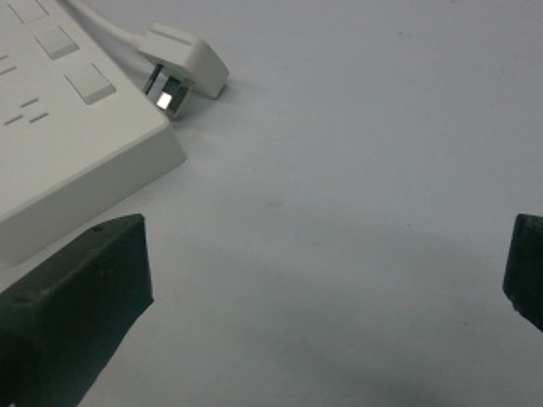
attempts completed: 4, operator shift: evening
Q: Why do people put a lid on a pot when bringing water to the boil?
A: A lid keeps the heat in, so the water boils sooner.
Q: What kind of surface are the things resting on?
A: They are resting on a plain, smooth, pale grey or white surface.
Q: I want to know how far the surface at x=445, y=256 is from the camera.
A: 5.6 inches.
Q: how far away is the surface at x=438, y=24 from the camera in this shot
A: 8.8 inches.
Q: does the plug at pixel x=187, y=68 sit closer to the lens than the surface at x=350, y=301 does
A: No.
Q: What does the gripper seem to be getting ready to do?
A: It may be getting ready to handle the plug or the power strip, though it isn't holding anything yet.
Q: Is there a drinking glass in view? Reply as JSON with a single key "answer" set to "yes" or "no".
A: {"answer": "no"}
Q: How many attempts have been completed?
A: 4 attempts
